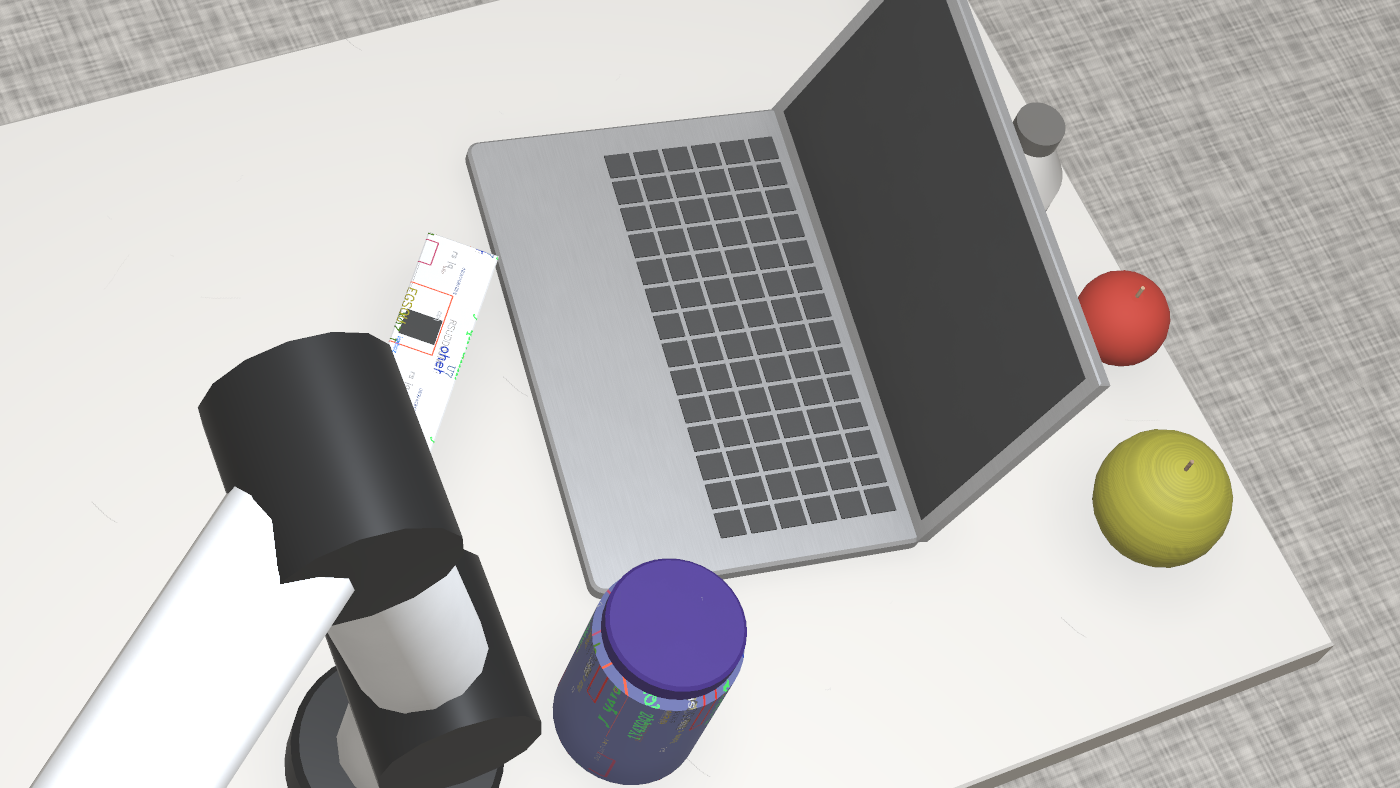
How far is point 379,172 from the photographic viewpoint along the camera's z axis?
190.0cm

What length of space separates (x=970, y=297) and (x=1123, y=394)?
0.185 m

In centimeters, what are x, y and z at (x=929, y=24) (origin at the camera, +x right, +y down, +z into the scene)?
(13.4, -21.6, 184.4)

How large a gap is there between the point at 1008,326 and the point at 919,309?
8.3 centimetres

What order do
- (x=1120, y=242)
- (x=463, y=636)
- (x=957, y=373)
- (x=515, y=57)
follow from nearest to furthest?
(x=463, y=636)
(x=957, y=373)
(x=515, y=57)
(x=1120, y=242)

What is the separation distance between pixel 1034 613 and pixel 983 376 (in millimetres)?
157

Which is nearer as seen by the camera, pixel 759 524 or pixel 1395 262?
pixel 759 524

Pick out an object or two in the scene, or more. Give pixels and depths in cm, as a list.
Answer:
- laptop (790, 308): 190.8 cm

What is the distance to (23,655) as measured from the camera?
1701 millimetres

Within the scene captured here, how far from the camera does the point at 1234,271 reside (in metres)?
3.182

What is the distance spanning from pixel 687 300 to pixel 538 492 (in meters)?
0.159

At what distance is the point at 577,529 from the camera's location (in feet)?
5.919

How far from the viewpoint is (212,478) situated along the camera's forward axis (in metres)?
1.777

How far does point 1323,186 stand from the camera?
3262mm

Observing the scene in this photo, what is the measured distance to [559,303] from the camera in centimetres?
187.2

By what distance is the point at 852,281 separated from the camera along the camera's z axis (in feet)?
6.255

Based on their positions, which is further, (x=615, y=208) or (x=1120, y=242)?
(x=1120, y=242)

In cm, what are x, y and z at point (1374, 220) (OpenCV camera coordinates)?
(69.8, -17.9, 325.6)
